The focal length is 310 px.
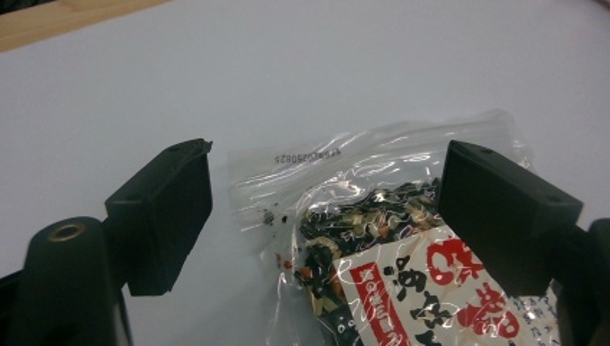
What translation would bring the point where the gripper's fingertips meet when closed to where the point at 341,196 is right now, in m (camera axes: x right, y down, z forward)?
(0.015, 0.017, 0.063)

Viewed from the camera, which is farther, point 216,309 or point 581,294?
point 216,309

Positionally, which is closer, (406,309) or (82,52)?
(406,309)

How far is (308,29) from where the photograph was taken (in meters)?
0.26

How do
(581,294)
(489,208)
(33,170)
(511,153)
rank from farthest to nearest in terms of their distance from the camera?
1. (511,153)
2. (33,170)
3. (489,208)
4. (581,294)

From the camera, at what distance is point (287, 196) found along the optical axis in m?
0.17

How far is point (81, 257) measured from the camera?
2.35 inches

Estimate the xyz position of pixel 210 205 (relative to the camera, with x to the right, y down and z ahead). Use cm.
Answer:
(-3.1, 1.0, 10.2)

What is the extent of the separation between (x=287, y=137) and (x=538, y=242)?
14.8 cm

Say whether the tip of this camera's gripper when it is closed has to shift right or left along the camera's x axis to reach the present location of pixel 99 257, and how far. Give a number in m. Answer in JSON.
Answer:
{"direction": "left", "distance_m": 0.044}

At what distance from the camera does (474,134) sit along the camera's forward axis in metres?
0.21

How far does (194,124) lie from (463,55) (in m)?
0.22

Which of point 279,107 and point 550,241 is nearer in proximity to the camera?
point 550,241

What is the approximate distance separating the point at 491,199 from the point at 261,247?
0.11 meters

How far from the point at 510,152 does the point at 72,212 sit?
26.6cm

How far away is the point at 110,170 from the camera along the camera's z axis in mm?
176

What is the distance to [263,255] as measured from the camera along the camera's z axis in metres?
0.16

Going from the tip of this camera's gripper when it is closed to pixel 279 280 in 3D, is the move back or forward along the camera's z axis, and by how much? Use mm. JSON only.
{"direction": "forward", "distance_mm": 38}

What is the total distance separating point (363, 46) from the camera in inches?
9.94

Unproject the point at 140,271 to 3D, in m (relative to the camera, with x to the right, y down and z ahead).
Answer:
(-0.039, 0.024, 0.074)

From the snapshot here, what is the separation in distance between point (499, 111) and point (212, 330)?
0.24m

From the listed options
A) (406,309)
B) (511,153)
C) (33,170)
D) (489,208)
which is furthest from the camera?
(511,153)

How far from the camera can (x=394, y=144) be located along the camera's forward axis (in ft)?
0.64

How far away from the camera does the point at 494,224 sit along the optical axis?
0.08m

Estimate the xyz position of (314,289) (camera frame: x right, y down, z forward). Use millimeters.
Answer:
(4, 53, 143)

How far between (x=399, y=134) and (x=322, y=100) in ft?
0.19

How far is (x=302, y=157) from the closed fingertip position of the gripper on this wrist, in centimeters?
8.3
